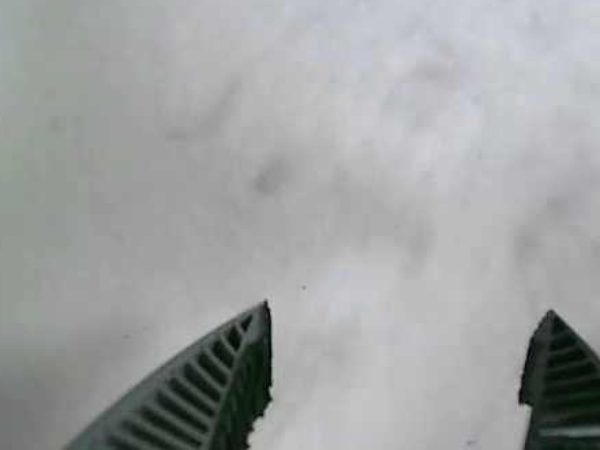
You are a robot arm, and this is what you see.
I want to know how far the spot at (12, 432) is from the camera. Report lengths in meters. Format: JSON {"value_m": 0.15}
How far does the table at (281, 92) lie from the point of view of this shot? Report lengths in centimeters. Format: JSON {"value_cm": 15}
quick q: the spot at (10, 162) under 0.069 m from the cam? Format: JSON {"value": false}
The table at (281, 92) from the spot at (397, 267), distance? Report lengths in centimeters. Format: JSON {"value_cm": 5}
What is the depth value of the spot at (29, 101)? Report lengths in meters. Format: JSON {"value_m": 0.15}
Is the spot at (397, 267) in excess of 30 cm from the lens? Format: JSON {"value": false}
